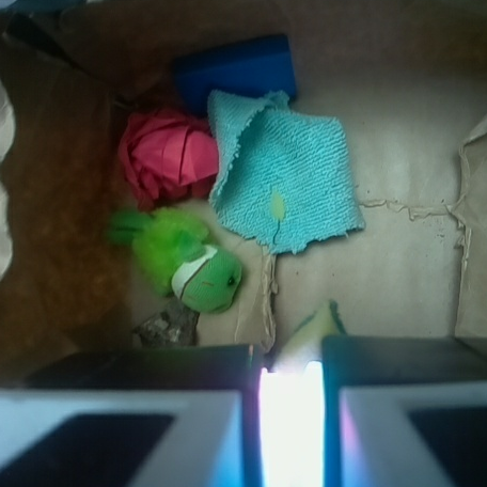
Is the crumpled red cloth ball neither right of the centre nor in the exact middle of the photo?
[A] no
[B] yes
B
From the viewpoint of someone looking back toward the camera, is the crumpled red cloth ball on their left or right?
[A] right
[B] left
A
